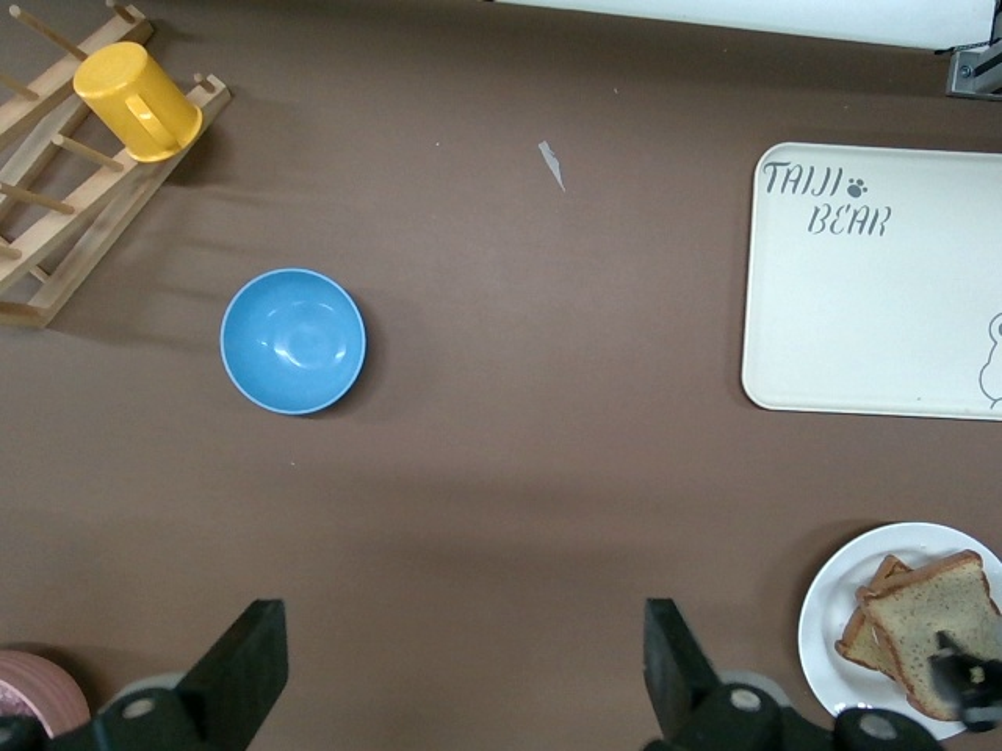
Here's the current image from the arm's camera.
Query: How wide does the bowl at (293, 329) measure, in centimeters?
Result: For the bowl at (293, 329), the width is 13.1 centimeters.
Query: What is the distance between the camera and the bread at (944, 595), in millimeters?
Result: Seen from the camera, the bread at (944, 595) lies at a depth of 560 millimeters.
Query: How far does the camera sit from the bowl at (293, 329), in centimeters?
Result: Looking through the camera, the bowl at (293, 329) is about 59.2 centimeters away.
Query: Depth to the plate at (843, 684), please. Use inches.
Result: Relative to the camera, the plate at (843, 684) sits at a depth of 24.0 inches.
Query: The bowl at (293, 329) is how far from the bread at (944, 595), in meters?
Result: The actual distance between the bread at (944, 595) and the bowl at (293, 329) is close to 0.667 meters.
